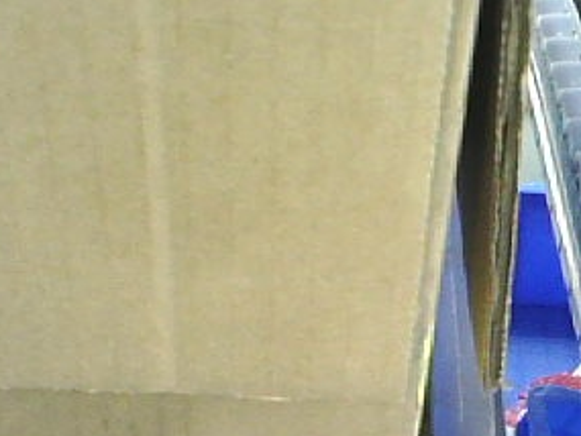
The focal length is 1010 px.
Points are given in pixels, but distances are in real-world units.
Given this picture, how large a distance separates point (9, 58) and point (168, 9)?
2.8 centimetres

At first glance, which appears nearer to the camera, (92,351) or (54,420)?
(92,351)

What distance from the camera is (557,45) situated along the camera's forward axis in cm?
67.2

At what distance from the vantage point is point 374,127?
6.77 inches

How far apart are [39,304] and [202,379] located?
0.035 metres

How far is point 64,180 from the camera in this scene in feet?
0.586

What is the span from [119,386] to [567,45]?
1.748 feet

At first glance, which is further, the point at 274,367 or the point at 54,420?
the point at 54,420

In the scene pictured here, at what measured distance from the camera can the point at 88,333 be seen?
19.7 cm

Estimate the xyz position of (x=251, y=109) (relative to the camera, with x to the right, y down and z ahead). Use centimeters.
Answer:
(-0.6, -1.8, 16.9)

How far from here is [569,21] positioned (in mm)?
733

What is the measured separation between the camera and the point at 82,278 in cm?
19.0

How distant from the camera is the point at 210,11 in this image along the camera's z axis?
0.533 feet

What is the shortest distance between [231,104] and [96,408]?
105 mm

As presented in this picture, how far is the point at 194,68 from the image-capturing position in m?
0.167

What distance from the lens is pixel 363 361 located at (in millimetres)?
199

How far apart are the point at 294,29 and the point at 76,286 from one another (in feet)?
0.215

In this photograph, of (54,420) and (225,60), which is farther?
(54,420)

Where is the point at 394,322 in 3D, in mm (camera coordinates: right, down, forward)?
(20, 20, 193)

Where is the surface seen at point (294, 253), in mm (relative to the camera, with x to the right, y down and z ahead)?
(1, 7, 184)

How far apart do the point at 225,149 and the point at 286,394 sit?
55mm
